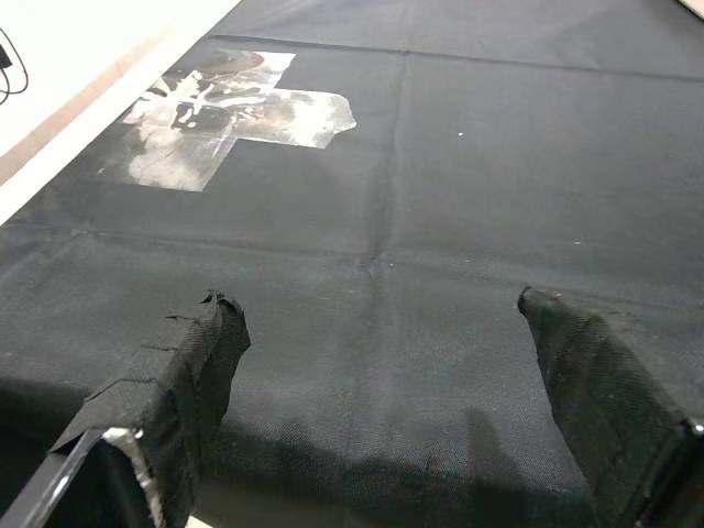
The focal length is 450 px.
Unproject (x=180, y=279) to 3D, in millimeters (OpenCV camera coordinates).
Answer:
(-75, 6, 190)

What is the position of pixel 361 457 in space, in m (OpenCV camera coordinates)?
(0.002, 0.059, 0.137)

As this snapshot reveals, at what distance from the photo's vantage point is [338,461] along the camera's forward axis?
0.14 meters

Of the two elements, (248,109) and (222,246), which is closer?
(222,246)

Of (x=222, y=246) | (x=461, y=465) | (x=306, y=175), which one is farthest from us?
(x=306, y=175)

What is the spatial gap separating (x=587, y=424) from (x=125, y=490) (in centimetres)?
7.5

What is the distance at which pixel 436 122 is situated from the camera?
0.28 meters

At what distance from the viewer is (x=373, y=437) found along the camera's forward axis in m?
0.14

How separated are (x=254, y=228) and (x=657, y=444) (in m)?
0.18

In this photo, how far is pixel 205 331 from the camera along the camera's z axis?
0.261 ft

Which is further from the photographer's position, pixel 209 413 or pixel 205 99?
pixel 205 99

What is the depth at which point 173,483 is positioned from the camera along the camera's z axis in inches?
2.74

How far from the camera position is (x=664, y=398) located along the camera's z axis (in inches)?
2.43

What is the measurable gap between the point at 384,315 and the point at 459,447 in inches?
2.24

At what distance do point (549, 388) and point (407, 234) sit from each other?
4.76 inches

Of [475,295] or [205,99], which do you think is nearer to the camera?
[475,295]

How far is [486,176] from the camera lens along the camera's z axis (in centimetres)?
24.0

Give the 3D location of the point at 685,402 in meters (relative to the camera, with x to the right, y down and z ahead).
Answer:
(0.045, 0.019, 0.060)

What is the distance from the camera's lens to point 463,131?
0.899 feet

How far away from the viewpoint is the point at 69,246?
202 millimetres

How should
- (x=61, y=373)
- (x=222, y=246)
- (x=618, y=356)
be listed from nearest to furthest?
(x=618, y=356) → (x=61, y=373) → (x=222, y=246)

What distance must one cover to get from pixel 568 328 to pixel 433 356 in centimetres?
8.0

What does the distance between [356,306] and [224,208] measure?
9.0cm
